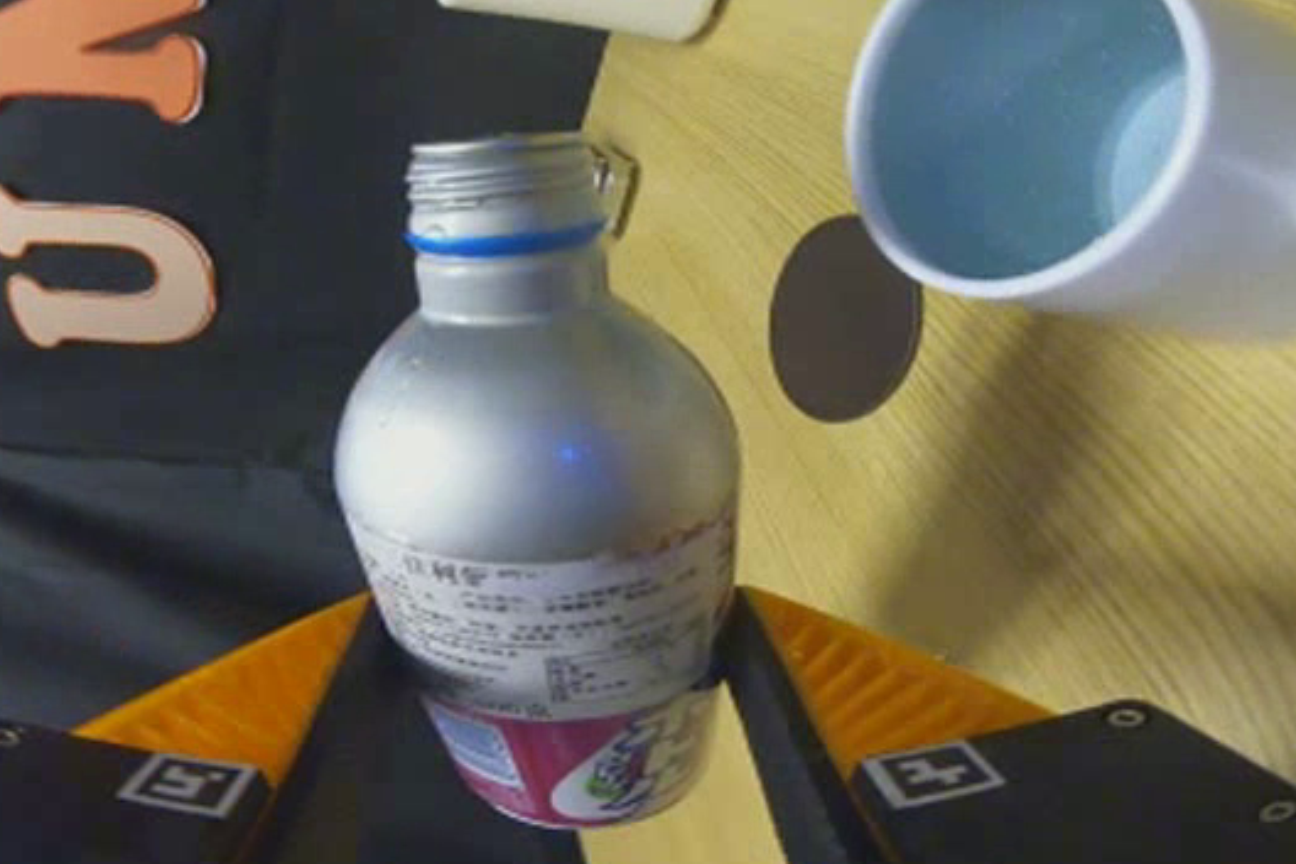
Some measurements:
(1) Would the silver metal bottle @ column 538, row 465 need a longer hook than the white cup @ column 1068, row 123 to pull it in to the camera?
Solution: no
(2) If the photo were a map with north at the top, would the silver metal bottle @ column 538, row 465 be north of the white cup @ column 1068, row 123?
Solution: no
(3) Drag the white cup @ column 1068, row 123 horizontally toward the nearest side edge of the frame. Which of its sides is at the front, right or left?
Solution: right
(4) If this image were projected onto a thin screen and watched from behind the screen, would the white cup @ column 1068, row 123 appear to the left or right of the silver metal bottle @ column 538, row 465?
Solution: left
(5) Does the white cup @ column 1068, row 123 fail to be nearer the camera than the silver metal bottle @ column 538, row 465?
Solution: yes
